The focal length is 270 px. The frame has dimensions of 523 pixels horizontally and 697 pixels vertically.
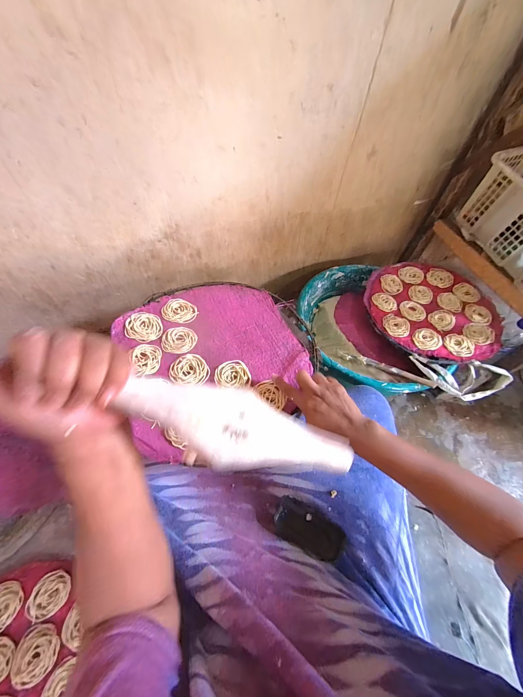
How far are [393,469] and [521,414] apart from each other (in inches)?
28.09

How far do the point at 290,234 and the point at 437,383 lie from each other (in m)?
0.546

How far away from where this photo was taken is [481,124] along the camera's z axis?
27.59 inches

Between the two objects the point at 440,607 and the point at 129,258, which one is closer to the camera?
the point at 440,607

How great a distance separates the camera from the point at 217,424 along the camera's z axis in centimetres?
23.6

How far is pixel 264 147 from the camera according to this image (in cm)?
57.6

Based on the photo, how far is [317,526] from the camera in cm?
44.3

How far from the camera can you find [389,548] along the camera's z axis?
424mm

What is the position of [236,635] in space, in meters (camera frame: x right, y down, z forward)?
(-0.025, 0.285, 0.266)

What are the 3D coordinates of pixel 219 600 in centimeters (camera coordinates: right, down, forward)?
(-4.7, 28.1, 30.0)

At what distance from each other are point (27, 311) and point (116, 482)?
66.5 centimetres

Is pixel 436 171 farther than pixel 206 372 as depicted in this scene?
Yes

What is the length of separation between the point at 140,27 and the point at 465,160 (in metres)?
0.835

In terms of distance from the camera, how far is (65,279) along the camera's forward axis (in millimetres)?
643

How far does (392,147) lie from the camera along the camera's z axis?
680 mm

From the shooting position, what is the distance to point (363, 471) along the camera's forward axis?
47.4cm

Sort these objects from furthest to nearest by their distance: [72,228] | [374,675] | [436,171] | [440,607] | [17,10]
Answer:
1. [436,171]
2. [72,228]
3. [440,607]
4. [17,10]
5. [374,675]

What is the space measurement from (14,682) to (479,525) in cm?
78.0

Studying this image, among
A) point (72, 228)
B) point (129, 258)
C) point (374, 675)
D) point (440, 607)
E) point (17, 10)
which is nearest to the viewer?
point (374, 675)

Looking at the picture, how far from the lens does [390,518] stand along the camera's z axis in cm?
44.7

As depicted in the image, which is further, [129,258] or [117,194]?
[129,258]

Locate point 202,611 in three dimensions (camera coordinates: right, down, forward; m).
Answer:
(-0.067, 0.299, 0.306)

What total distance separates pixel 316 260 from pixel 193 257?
1.325ft
